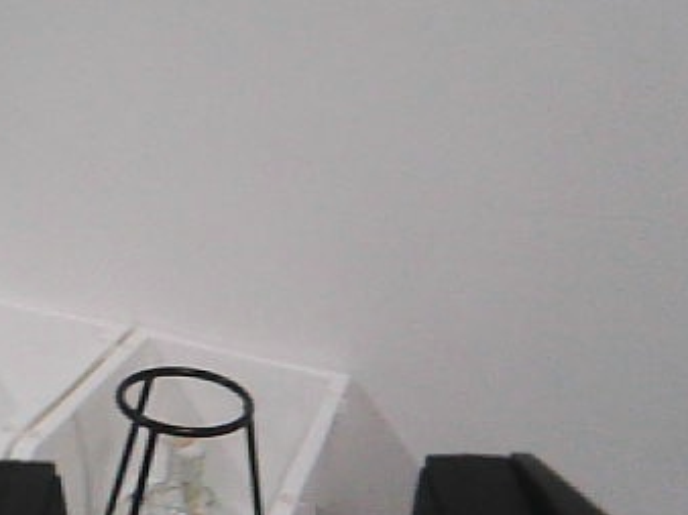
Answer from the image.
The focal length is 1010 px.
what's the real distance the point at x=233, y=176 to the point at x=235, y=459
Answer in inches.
7.3 in
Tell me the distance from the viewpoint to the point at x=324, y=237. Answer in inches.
26.2 in
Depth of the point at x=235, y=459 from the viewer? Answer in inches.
23.7 in
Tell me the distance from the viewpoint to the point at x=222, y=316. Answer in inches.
27.2 in
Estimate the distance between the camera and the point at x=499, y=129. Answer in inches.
24.8 in
